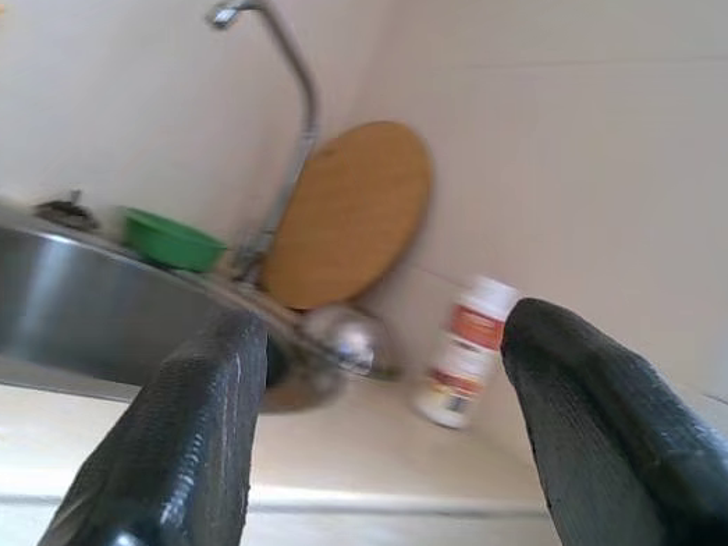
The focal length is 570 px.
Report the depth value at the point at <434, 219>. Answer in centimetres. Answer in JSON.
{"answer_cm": 67.0}
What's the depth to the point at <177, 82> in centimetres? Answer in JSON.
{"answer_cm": 76.1}
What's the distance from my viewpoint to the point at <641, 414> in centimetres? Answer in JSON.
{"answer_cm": 6.4}
